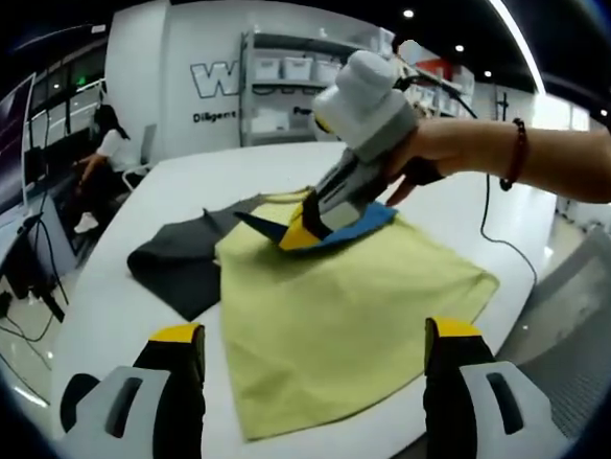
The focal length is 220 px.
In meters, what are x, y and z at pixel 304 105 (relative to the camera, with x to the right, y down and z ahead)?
(-0.023, -1.666, 2.657)

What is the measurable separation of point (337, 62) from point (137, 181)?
2.97m

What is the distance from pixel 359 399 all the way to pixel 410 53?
4519 mm

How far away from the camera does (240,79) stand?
215.0 centimetres

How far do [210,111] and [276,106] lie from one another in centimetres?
84.1

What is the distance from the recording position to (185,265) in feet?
0.90

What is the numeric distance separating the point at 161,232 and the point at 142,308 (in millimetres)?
171

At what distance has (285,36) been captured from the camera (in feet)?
5.38

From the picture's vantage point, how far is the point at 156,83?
1.53m

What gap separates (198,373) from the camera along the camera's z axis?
0.07 meters

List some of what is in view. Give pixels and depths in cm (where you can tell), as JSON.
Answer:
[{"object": "white table", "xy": [108, 316]}, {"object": "cable", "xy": [484, 228]}, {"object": "wide yellow panel", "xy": [338, 304], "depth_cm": 22.9}]

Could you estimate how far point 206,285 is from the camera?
0.25m

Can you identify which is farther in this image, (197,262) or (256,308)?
(197,262)

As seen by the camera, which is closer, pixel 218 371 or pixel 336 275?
pixel 218 371

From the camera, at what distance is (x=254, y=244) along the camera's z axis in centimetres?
32.3

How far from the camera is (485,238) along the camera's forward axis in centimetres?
33.8

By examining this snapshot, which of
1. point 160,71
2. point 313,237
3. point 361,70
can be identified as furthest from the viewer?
point 160,71

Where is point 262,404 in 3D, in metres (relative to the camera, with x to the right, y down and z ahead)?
(-0.034, 0.137, 0.132)
